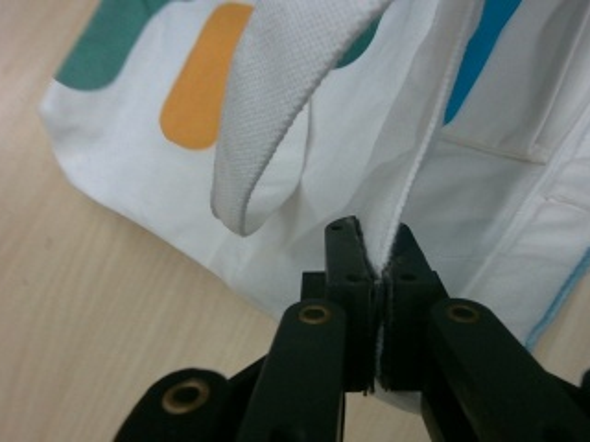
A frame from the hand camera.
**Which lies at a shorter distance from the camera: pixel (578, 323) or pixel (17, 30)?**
Going with pixel (578, 323).

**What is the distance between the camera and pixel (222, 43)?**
Depth: 305 mm.

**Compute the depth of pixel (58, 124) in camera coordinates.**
Roughly 296 mm from the viewpoint.

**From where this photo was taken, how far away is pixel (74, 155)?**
Looks like 302 mm.

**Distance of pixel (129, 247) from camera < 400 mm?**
yep

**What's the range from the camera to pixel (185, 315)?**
That's 286 mm.

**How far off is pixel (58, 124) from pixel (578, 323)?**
Approximately 371 mm.

